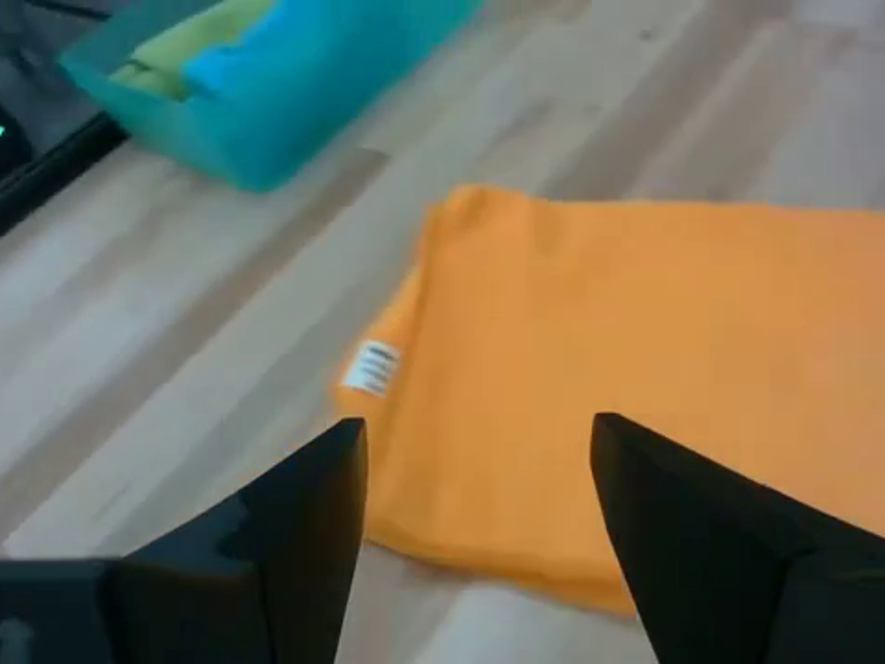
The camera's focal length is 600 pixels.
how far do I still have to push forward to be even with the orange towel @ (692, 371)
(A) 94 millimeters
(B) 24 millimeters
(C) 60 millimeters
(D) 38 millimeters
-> A
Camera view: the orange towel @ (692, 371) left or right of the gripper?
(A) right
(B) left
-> A
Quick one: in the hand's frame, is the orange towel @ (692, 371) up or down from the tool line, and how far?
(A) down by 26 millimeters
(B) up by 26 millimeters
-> A
